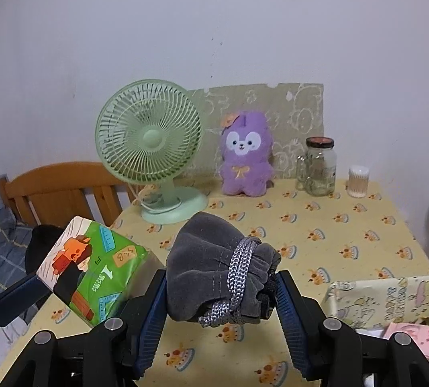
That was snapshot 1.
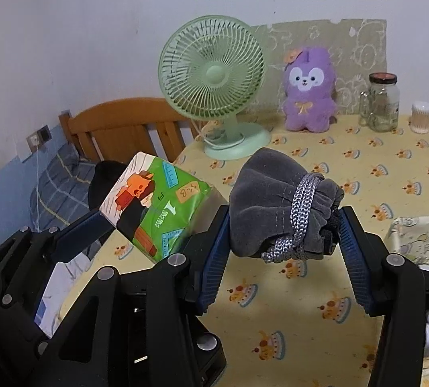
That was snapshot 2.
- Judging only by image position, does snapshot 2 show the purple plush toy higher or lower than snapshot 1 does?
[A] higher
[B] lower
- [A] higher
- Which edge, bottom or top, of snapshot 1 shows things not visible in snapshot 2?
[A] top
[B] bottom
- [A] top
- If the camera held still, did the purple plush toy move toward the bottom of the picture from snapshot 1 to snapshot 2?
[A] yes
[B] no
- [B] no
